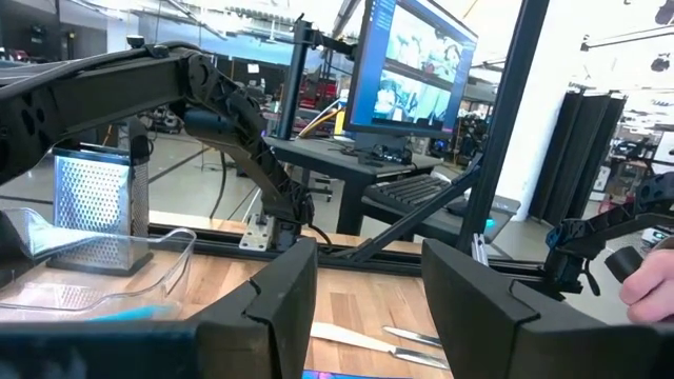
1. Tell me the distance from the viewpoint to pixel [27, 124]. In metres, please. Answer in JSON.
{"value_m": 0.196}
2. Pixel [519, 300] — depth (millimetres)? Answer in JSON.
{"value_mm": 66}
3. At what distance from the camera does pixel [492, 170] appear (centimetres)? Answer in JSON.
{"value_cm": 60.7}
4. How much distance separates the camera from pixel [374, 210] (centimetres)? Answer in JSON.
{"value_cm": 93.1}
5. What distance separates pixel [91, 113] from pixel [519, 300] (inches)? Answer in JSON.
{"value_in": 11.2}
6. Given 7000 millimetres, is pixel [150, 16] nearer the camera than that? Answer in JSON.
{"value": true}
